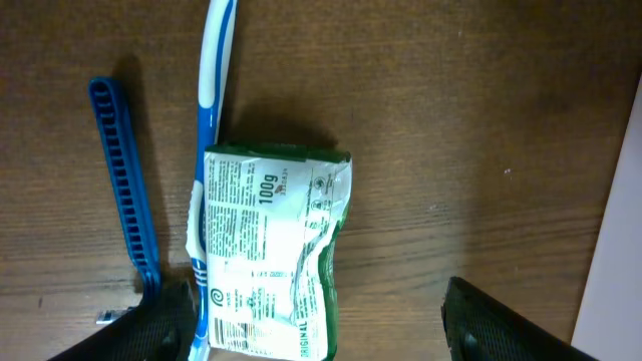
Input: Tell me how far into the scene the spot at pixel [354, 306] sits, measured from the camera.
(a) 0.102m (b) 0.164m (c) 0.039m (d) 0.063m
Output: b
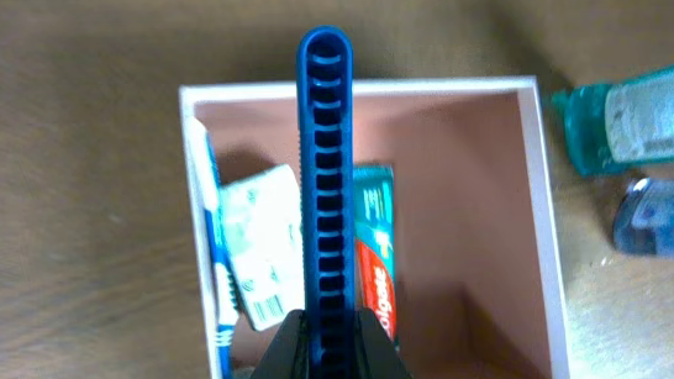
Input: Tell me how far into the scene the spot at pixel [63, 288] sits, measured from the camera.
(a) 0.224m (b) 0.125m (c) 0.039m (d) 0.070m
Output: a
